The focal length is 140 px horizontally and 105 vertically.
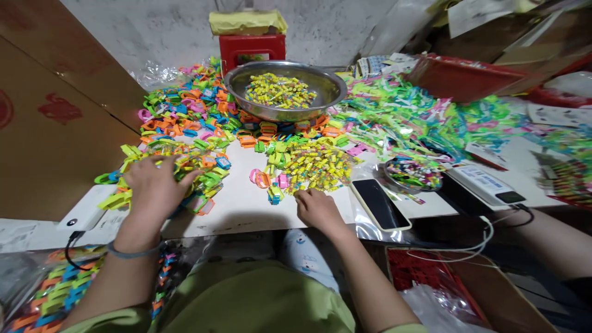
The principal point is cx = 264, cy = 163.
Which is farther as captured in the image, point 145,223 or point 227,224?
point 227,224

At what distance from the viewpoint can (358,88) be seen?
576mm

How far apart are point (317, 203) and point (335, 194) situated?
12.1 centimetres

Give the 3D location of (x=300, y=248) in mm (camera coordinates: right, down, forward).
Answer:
(94, 294, 375)

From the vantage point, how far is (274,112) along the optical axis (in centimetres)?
48.1

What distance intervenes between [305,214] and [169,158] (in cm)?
31.9

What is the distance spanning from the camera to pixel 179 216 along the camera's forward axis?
1.179ft

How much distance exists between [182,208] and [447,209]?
0.689 m

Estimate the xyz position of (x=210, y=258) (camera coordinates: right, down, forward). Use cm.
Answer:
(-12.5, 29.4, 33.6)

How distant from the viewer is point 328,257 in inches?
13.24

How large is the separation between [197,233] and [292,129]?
50.8cm

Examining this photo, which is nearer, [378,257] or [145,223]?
[145,223]

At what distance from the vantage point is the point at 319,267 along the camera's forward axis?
32.5cm

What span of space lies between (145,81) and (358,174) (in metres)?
1.155

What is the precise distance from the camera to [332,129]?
1.719 ft

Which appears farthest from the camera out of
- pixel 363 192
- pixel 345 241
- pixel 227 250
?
pixel 363 192

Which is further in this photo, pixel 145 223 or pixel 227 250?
pixel 227 250

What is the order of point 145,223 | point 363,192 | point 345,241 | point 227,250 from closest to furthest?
point 145,223, point 345,241, point 227,250, point 363,192

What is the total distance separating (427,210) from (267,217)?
41.7cm

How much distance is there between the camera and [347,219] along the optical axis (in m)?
0.358

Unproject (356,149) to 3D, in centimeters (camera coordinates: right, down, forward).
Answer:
(32.1, -6.6, 50.2)

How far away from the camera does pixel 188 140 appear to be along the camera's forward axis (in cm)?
57.7

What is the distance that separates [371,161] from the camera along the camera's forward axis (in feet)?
1.593
